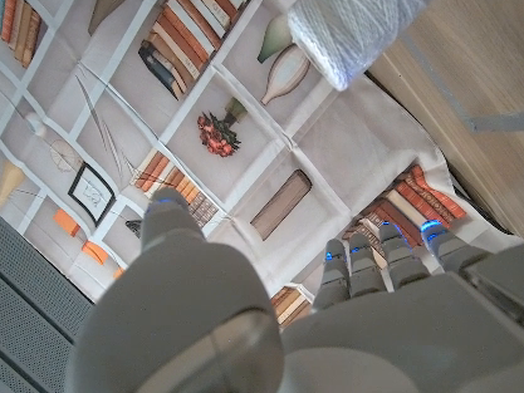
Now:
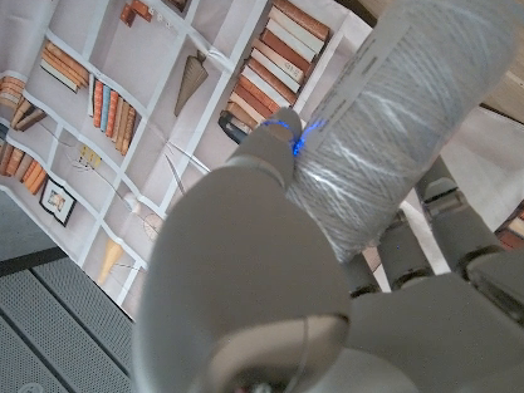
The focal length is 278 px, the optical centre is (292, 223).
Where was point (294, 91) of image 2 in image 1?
[220, 36]
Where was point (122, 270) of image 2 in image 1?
[24, 197]
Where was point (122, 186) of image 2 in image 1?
[23, 103]
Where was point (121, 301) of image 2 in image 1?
[23, 230]
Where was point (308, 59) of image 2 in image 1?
[235, 5]
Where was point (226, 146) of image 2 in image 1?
[147, 80]
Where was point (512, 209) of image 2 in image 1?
[389, 182]
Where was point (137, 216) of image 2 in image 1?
[42, 140]
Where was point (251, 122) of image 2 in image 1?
[174, 59]
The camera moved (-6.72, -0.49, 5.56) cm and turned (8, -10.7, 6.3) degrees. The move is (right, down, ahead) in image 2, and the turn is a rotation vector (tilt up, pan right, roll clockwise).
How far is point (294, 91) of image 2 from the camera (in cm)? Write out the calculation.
Same point in image 1: (220, 36)
Lens distortion: small, but non-square pixels can throw off triangulation
Depth ≈ 52.6 cm
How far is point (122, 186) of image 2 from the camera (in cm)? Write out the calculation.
Same point in image 1: (23, 103)
Lens distortion: small, but non-square pixels can throw off triangulation
Depth ≈ 70.8 cm
